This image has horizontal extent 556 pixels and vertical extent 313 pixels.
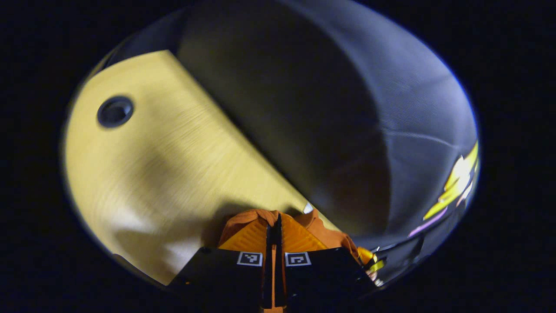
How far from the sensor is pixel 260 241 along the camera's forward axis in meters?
0.083

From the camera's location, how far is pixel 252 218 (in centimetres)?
11.9

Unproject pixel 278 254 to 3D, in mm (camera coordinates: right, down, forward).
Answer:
(1, 68, 69)

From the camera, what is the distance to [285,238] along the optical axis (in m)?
0.091

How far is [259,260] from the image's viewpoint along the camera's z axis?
56 millimetres

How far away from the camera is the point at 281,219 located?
127 mm

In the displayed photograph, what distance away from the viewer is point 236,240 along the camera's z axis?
0.082 m

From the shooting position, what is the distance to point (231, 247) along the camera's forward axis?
7.3 centimetres

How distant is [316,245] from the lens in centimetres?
7.6

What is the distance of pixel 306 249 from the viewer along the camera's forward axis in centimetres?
7.3
